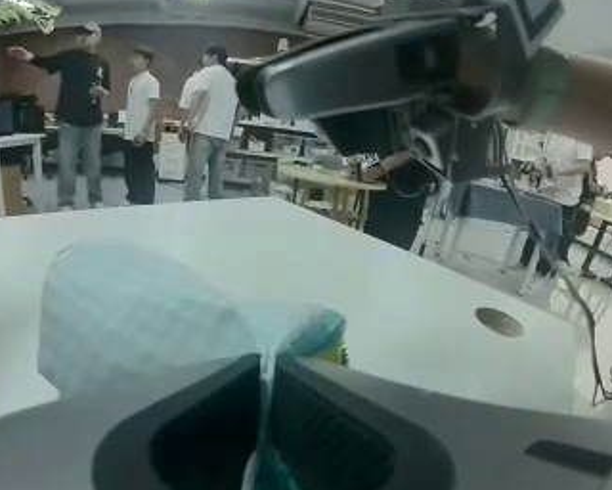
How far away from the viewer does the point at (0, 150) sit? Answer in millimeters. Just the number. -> 1476
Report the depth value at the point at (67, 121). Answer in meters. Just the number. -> 1.729
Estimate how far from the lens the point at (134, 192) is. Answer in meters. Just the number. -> 2.417
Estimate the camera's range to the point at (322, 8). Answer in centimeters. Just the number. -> 319.8
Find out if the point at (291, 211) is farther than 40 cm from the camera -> Yes
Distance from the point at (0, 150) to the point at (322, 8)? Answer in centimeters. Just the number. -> 405.1
